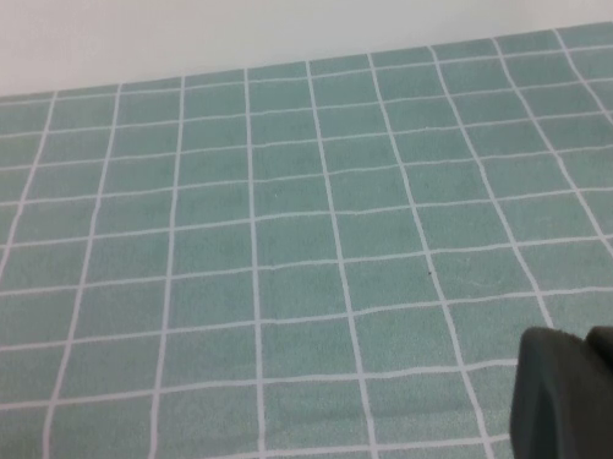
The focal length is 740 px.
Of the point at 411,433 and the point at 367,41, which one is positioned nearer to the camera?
the point at 411,433

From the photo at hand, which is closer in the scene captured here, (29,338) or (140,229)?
(29,338)

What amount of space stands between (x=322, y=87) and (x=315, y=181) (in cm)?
11.8

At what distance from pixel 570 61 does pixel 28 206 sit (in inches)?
16.14

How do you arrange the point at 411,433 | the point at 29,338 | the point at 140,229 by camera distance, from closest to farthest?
the point at 411,433 → the point at 29,338 → the point at 140,229

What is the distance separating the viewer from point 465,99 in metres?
0.548

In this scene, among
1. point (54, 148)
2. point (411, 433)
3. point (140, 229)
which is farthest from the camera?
point (54, 148)

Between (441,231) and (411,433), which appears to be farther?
(441,231)

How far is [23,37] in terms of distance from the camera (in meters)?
0.558

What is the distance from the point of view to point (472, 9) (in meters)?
0.589

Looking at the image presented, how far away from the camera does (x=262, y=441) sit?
34.6 cm

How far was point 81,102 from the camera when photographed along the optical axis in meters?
0.586

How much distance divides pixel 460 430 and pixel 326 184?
0.636 ft

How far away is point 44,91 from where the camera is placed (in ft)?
1.950

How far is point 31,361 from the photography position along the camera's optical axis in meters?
0.389

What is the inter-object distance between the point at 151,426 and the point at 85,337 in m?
0.073

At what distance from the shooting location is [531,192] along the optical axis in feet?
1.530

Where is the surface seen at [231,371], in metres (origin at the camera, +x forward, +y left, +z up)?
(0.376, 0.038, -0.072)

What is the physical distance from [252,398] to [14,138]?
1.009ft

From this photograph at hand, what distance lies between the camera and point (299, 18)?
0.574 meters

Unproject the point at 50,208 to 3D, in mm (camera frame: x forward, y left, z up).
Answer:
(486, 167, 14)

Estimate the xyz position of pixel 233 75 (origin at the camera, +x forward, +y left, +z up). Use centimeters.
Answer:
(59.7, 5.9, 12.4)

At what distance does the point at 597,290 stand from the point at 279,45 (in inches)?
12.29
